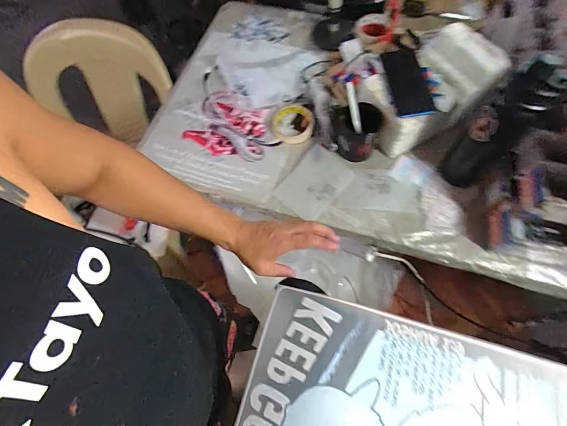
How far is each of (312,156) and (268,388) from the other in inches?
17.76

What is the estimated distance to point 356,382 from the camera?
1.307 ft

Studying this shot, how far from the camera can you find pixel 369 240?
2.076ft

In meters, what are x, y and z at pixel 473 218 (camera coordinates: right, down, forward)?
(0.380, 0.010, 0.627)

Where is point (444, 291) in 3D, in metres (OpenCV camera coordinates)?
(0.652, 0.317, 1.281)

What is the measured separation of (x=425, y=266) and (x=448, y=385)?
0.95 meters

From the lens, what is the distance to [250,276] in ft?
2.86

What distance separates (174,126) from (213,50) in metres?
0.29

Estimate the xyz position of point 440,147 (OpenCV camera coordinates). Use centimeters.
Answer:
(33.2, -13.9, 65.7)

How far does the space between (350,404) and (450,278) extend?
3.465 ft

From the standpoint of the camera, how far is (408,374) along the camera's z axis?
400mm

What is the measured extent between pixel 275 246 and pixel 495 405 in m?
0.34

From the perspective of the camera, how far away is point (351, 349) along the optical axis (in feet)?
1.36

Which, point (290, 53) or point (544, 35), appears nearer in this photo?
point (544, 35)

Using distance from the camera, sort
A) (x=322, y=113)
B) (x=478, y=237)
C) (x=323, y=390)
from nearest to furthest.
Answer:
(x=323, y=390), (x=478, y=237), (x=322, y=113)

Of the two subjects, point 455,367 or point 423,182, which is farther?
point 423,182

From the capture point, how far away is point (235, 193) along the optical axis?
0.66 metres

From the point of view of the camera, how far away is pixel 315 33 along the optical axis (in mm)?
868

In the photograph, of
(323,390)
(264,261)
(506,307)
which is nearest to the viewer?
(323,390)

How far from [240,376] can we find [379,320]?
0.93 meters

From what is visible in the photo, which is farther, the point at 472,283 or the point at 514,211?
the point at 472,283

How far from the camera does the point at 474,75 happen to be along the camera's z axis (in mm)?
592

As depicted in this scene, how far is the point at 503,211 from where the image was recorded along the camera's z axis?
562 millimetres
